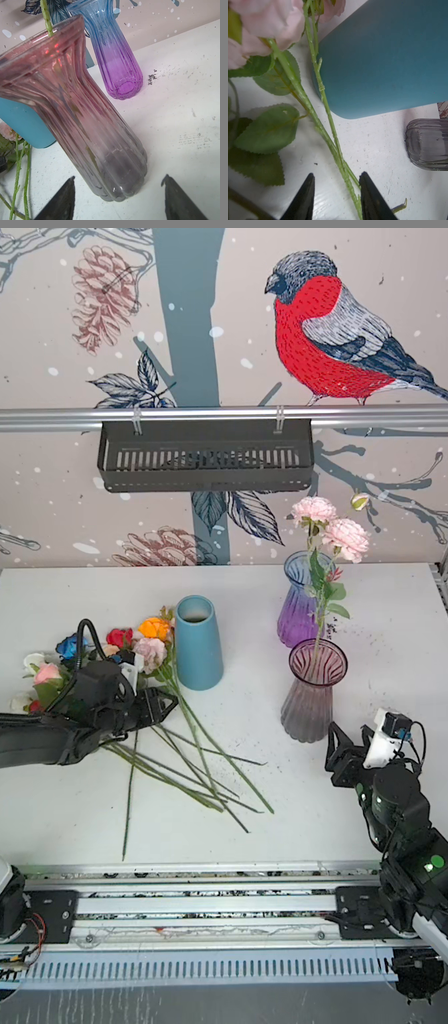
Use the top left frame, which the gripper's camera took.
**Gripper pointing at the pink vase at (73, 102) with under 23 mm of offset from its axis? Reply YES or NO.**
NO

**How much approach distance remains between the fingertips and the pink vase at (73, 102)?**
4.7 cm

